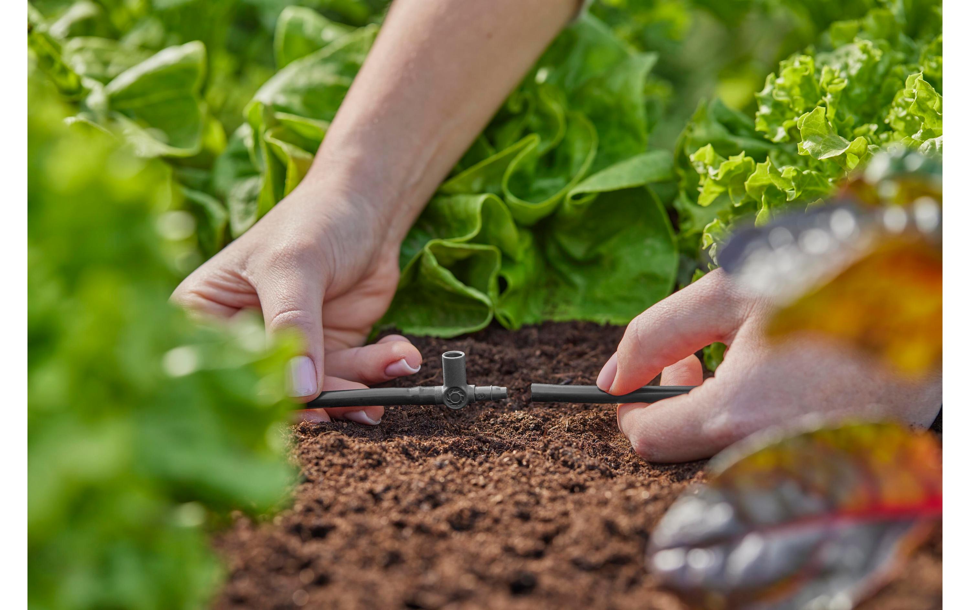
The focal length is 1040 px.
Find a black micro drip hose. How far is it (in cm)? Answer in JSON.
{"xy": [603, 397], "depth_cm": 35.6}
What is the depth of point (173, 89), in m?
0.53
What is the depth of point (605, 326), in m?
0.48
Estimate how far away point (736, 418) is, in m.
0.32
